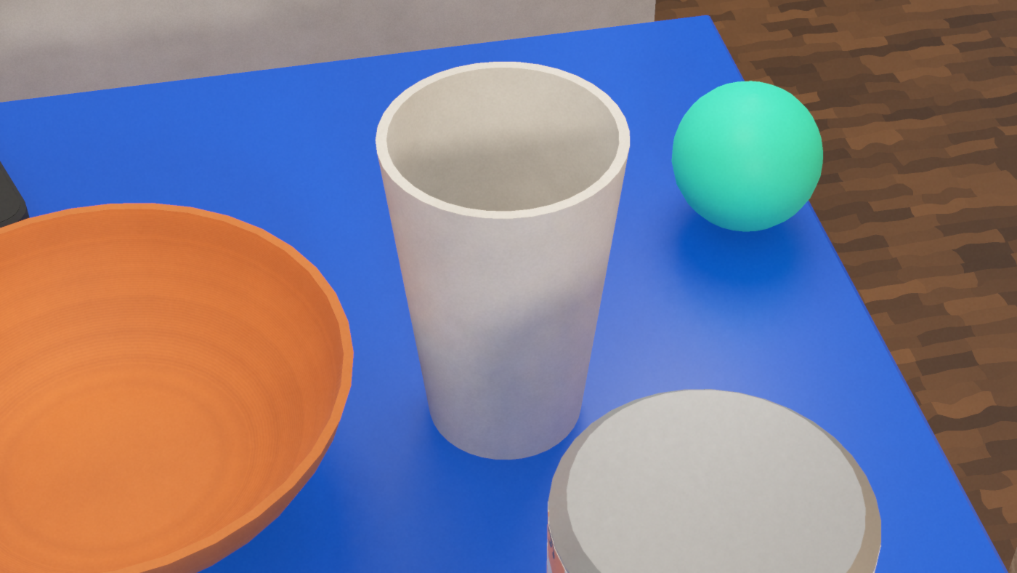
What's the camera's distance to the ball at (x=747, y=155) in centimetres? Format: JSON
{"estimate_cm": 54.8}

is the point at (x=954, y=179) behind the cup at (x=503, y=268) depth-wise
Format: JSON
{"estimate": true}

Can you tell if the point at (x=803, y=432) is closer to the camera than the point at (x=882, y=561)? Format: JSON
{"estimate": true}

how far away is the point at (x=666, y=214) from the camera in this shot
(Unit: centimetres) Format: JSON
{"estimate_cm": 59.3}

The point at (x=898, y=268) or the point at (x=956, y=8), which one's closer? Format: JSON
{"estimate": "point at (x=898, y=268)"}

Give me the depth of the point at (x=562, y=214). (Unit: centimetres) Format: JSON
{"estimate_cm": 42.8}

